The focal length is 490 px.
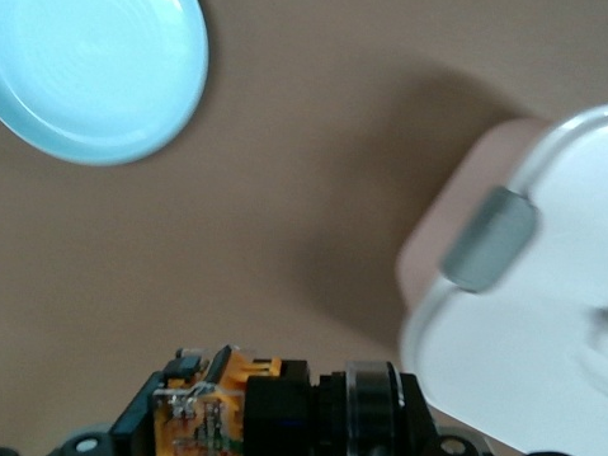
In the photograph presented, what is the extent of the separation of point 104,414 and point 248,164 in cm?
30.5

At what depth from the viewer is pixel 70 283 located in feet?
1.508

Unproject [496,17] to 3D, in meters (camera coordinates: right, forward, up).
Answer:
(0.159, 0.397, 0.173)

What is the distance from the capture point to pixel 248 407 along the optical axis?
127 mm

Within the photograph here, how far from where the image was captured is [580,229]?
11.67 inches

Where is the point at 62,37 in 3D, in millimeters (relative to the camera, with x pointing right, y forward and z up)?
(-187, 382, 148)

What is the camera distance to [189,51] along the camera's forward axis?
1.259 feet

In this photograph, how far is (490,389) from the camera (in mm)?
332

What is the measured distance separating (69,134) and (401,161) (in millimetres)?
282

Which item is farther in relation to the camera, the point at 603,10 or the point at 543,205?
the point at 603,10

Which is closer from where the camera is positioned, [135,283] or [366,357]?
[135,283]

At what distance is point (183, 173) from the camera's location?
43.0cm

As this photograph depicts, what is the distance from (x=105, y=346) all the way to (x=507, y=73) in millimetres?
448

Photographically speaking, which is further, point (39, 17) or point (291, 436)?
point (39, 17)

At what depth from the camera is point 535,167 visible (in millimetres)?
284

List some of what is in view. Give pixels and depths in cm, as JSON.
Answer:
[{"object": "orange switch", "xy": [246, 441], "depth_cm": 12.6}]

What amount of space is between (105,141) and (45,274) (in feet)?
0.475

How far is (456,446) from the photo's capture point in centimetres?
11.1
